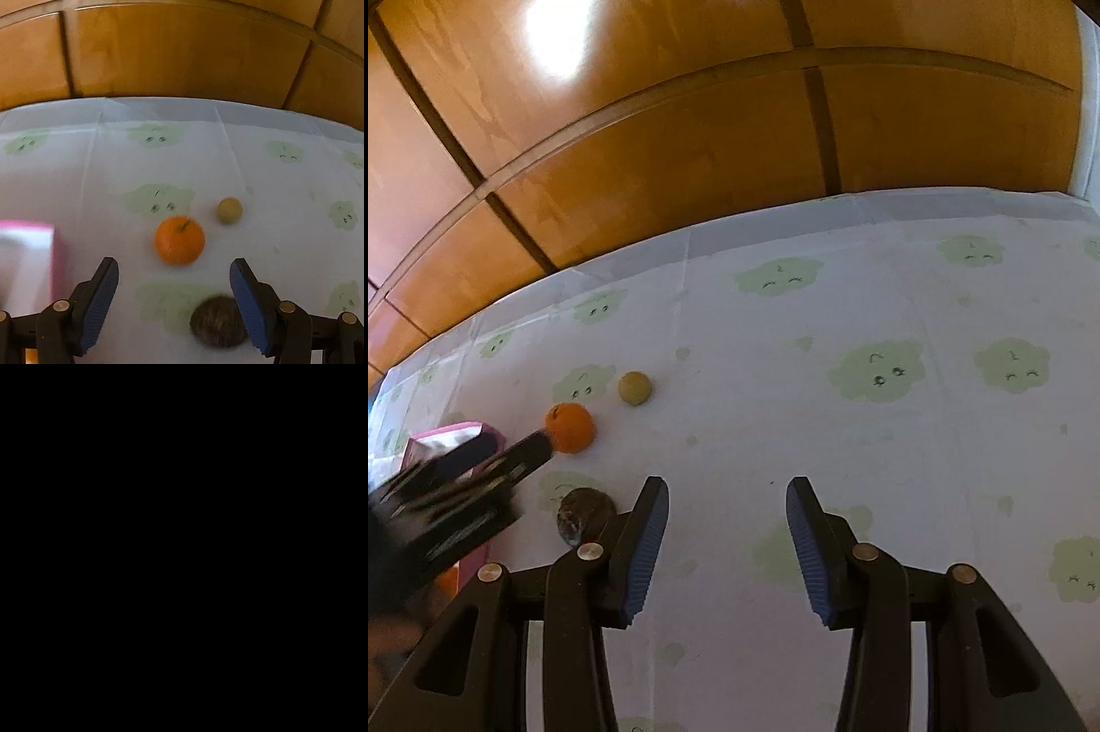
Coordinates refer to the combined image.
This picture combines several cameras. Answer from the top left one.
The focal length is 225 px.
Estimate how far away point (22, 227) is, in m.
0.15
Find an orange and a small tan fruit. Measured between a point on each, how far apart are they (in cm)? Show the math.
Orange: at (179, 245), depth ≈ 16.2 cm
Small tan fruit: at (229, 209), depth ≈ 19.9 cm
Offset across the image ≈ 5.3 cm
Depth offset = 19.9 − 16.2 = 3.7 cm
Straight-line distance = √(offset across the image² + depth offset²) = √(5.3² + 3.7²) = 6.5 cm
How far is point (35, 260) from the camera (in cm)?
16.0
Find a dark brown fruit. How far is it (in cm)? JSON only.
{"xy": [219, 322], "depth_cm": 13.8}
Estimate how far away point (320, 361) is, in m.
0.14
